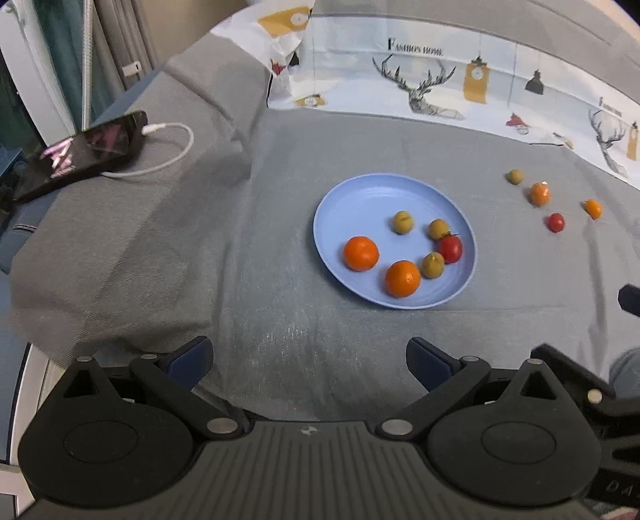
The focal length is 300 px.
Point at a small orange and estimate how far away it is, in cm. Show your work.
Pixel: (403, 275)
Opposite edges: (402, 260), (402, 297)
Size in pixels = 297 − 260 = 37 px
Physical size ≈ 3.7 cm
Depth = focal length × physical size / size in pixels = 300 × 3.7 / 37 = 30.0 cm
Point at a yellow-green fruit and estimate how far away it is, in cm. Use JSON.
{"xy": [434, 262], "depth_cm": 30.7}
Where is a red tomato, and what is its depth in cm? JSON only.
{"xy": [450, 246], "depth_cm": 31.7}
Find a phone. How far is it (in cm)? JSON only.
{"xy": [105, 147], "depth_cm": 20.3}
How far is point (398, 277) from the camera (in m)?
0.288
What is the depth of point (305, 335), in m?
0.290
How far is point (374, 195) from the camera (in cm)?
37.8
